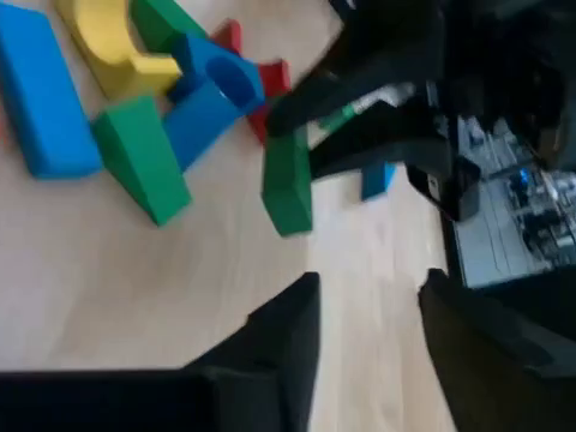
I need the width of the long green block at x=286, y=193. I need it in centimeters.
Close to 2.0 cm.
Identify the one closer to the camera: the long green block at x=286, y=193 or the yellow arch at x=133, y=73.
The long green block is in front.
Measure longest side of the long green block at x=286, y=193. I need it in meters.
Probably 0.043 m.
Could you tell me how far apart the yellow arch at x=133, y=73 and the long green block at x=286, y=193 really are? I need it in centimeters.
About 11.4 cm.
